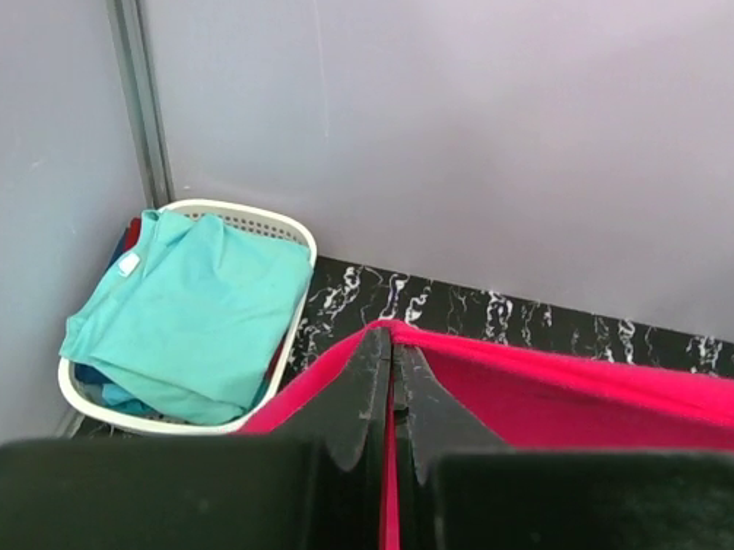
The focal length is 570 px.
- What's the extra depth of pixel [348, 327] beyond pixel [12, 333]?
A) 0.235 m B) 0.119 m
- A
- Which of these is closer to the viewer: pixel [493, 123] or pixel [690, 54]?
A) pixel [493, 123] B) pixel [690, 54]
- B
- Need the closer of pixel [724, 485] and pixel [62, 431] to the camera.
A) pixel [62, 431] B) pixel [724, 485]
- B
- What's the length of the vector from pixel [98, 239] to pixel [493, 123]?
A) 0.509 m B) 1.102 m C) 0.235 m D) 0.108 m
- A
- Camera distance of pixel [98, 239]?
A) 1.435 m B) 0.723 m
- B
